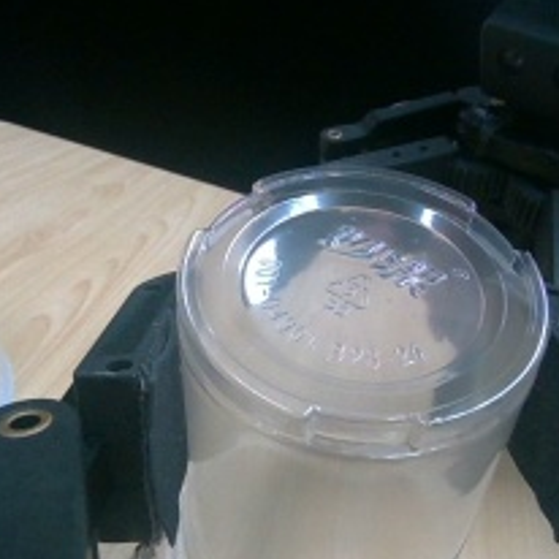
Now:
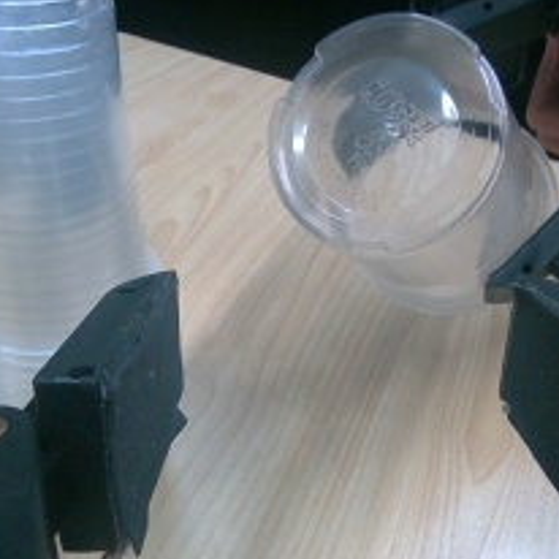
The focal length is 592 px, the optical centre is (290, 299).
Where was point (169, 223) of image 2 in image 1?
[42, 319]
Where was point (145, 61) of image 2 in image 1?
[27, 150]
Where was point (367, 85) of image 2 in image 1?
moved
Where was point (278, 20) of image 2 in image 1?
[169, 116]
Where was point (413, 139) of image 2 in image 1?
moved
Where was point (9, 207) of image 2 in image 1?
out of view
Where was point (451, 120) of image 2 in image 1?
moved
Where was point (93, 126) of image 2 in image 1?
out of view
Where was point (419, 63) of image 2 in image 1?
moved
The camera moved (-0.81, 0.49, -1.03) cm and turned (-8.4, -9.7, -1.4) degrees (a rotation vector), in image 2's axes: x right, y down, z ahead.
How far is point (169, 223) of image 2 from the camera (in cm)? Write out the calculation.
In image 1: (42, 319)
Lens distortion: small
With the camera's turn undone = (42, 319) rotated by (8.4, 9.7, 1.4) degrees = (153, 228)
Parallax in x = 153 - 169 = -16 px
Pixels from centre = 153 - 290 = -137 px
Depth = (focal length * move right - pixels from centre * move ahead) / parallax = (592 * (-0.81) - (-137) * (-1.03)) / (-16) = (-479.52 - 141.11) / (-16) = -620.63 / (-16) = 38.8 cm
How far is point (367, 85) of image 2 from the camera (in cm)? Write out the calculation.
In image 1: it moved, so can't triangulate
Depth by eye ~ 16.9 cm
